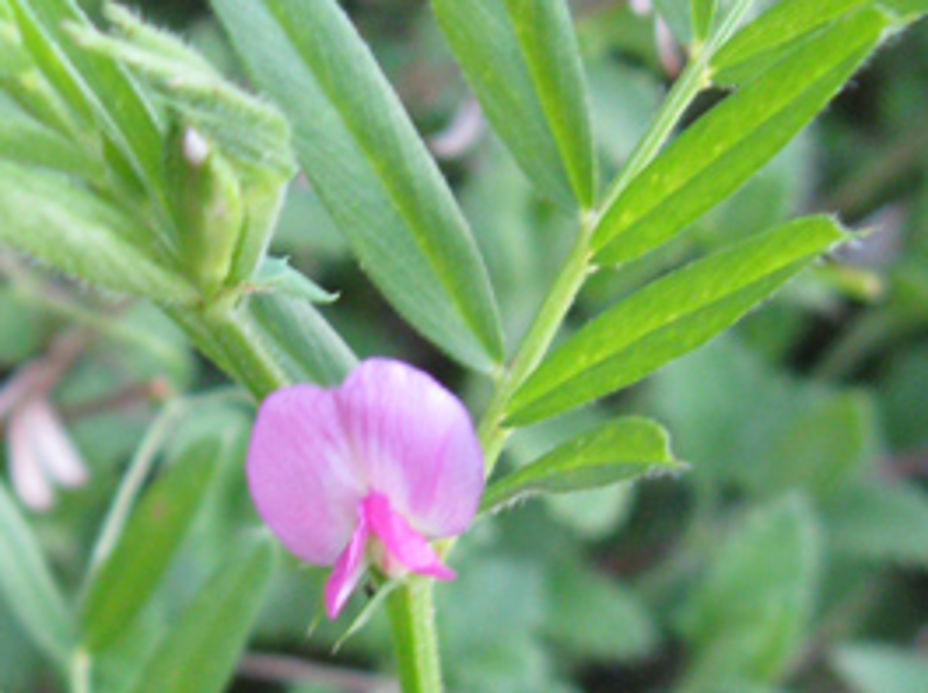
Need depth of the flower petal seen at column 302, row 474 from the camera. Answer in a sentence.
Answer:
The distance from the camera to the flower petal seen at column 302, row 474 is 0.151m.
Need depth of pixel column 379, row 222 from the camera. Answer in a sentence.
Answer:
The distance from the camera to pixel column 379, row 222 is 0.167m.
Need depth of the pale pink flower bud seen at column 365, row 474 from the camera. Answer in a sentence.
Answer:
The distance from the camera to the pale pink flower bud seen at column 365, row 474 is 0.151m.
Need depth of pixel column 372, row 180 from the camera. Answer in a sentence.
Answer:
The distance from the camera to pixel column 372, row 180 is 0.167m.
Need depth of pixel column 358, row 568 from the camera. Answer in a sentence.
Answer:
The distance from the camera to pixel column 358, row 568 is 0.153m.
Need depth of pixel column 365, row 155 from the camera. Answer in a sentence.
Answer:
The distance from the camera to pixel column 365, row 155 is 0.166m.
